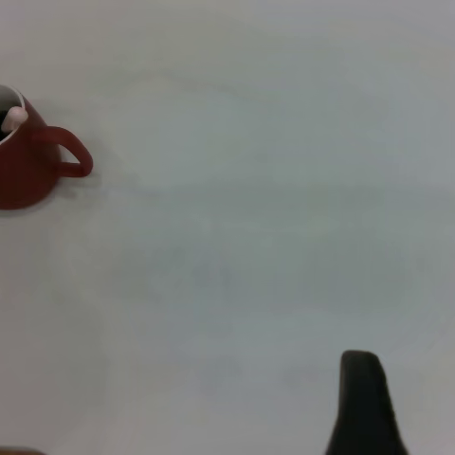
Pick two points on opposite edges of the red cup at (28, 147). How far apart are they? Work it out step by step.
Actual size ≈ 10.1 cm
Edges: (28, 100), (28, 206)
Size in pixels = 206 − 100 = 106 px
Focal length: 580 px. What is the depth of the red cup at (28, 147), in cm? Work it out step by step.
Distance from the camera = focal length × actual size ÷ size in pixels = 580 × 10.1 ÷ 106 = 55.3 cm
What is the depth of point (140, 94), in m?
0.618
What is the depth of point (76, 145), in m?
0.526
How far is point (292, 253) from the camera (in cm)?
52.5
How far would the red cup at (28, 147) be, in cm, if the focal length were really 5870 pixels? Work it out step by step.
Distance from the camera = focal length × actual size ÷ size in pixels = 5870 × 10.1 ÷ 106 = 559.3 cm
